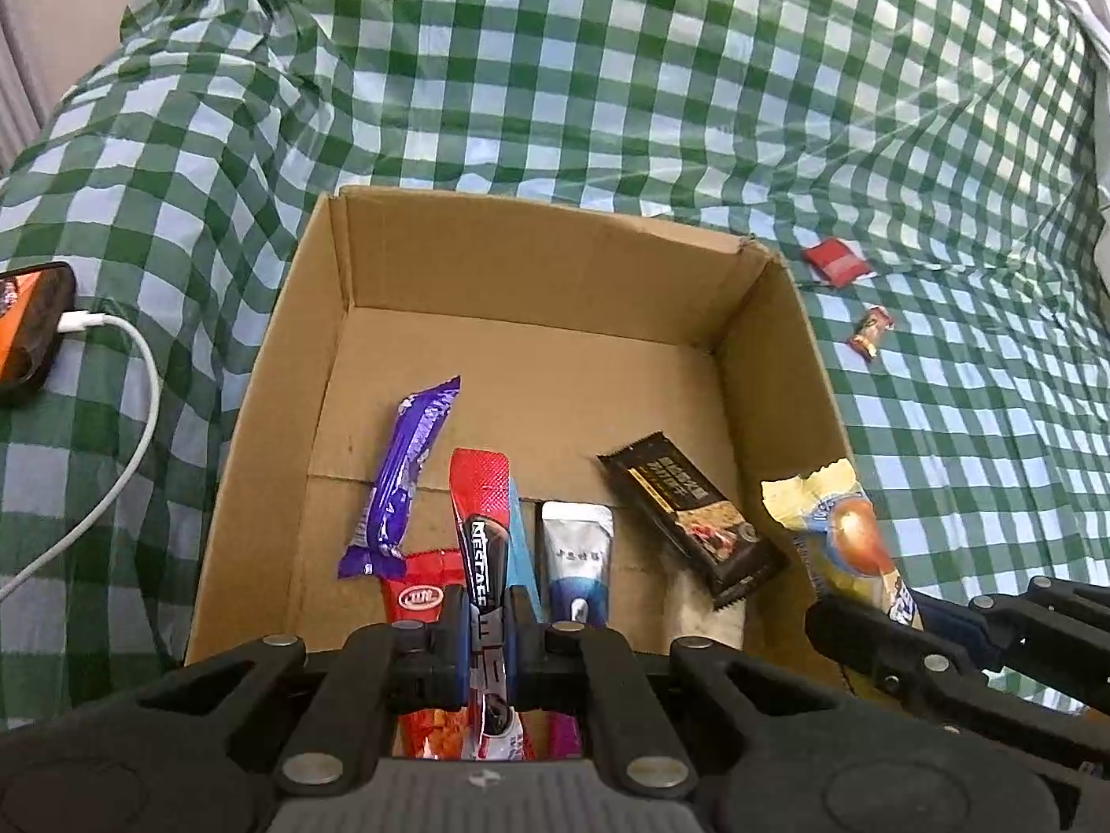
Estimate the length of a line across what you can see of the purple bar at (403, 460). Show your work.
Real span ~ 10.5 cm
Endpoints: (369, 576), (424, 389)
Apparent span = sqrt((424 - 369)**2 + (576 - 389)**2) = 195 px
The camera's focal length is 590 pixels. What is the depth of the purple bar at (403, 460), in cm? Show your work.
Depth = focal length * real span / apparent span = 590 * 10.5 / 195 = 31.8 cm
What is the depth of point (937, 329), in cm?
48.1
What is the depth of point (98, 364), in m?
0.233
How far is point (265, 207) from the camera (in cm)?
41.4
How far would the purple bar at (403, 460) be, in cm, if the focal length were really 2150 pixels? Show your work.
Depth = focal length * real span / apparent span = 2150 * 10.5 / 195 = 115.8 cm
